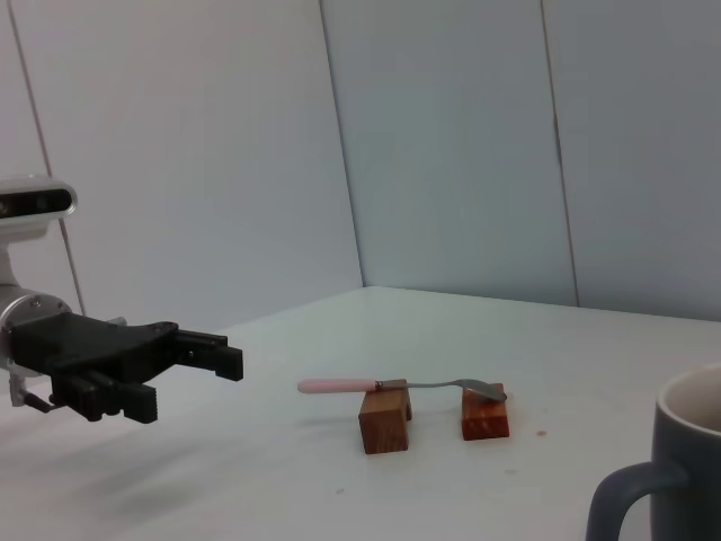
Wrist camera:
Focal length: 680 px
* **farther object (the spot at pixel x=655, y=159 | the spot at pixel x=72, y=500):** spot at pixel x=655, y=159
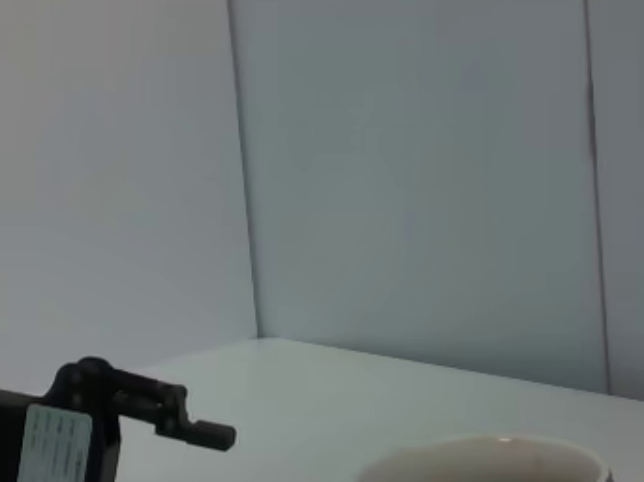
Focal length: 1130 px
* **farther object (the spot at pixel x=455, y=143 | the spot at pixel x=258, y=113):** spot at pixel x=258, y=113
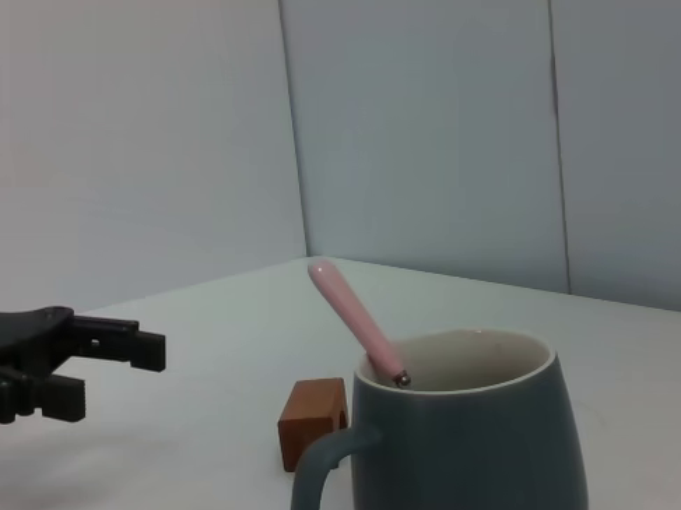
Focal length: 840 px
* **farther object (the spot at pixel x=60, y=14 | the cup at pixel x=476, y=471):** spot at pixel x=60, y=14
